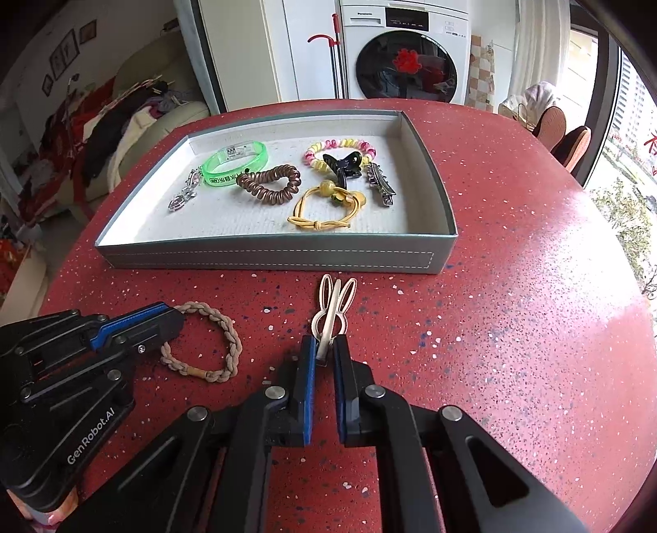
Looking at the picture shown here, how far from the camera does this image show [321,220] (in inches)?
7.30

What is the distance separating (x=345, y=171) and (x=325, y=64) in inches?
47.51

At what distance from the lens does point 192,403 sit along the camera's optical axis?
121mm

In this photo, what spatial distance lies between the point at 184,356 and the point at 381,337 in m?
0.121

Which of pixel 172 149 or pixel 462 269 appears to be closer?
pixel 462 269

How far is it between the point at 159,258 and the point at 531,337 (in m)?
0.270

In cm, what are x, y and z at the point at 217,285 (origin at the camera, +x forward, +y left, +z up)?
(16.7, 7.3, -0.3)

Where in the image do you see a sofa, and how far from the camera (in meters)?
[136, 135], 0.725 meters

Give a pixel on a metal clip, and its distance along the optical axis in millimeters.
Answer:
[380,184], 194 millimeters

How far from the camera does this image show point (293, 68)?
3.093 feet

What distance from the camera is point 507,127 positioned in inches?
11.92

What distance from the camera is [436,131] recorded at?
279 mm

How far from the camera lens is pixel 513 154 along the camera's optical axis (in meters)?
0.244

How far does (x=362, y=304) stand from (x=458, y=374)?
70 mm

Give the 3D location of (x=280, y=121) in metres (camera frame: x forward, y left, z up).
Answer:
(0.263, 0.051, 0.194)

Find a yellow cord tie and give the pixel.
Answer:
(324, 205)

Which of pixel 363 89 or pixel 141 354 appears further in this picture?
pixel 363 89

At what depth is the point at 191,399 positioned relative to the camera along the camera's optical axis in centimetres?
12.2

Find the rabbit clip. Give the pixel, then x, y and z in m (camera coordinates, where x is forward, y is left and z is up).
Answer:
(335,304), at (0.144, -0.008, -0.014)

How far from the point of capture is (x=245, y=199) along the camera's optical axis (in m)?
0.211

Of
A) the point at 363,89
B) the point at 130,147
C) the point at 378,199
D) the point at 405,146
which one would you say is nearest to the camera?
the point at 378,199
